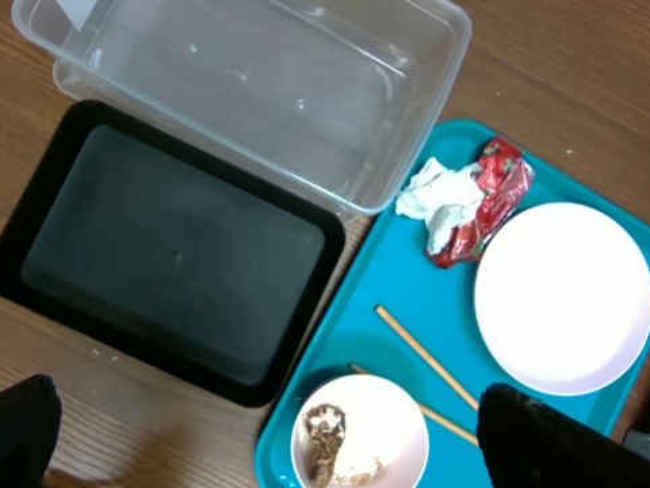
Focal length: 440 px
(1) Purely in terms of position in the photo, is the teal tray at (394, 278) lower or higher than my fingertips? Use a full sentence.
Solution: In the photo, the teal tray at (394, 278) appears higher than the fingertips.
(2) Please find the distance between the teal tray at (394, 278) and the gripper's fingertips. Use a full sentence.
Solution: The teal tray is located 358 millimeters from the end effector's fingertips.
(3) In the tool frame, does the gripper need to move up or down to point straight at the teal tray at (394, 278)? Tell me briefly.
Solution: It's down in the gripper's frame.
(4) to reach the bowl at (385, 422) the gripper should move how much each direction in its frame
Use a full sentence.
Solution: Along the gripper's own axes, the bowl at (385, 422) is offset from the fingertips by 105 millimeters right, 248 millimeters down and 218 millimeters forward.
